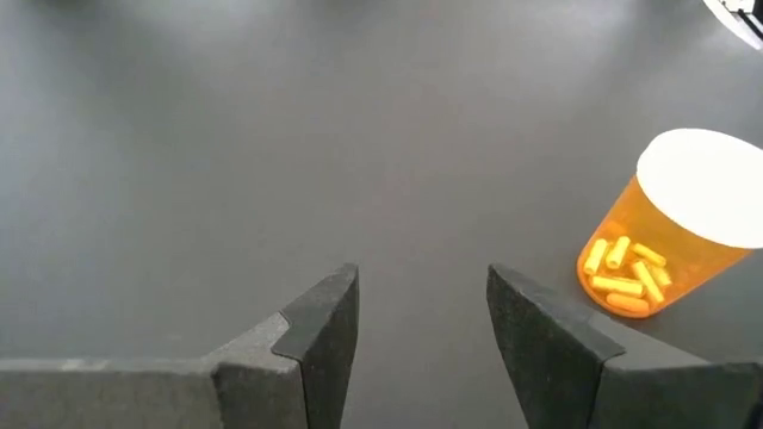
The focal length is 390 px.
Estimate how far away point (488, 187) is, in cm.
20.6
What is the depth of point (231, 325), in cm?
15.7
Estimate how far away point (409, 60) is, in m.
0.28
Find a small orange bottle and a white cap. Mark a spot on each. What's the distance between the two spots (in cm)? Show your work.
Small orange bottle: at (680, 230), depth ≈ 11.7 cm
White cap: at (700, 167), depth ≈ 12.4 cm
Difference across the image ≈ 2.4 cm
Depth difference = 12.4 - 11.7 = 0.7 cm
Straight-line distance = √(difference across the image² + depth difference²) = √(2.4² + 0.7²) = 2.5 cm
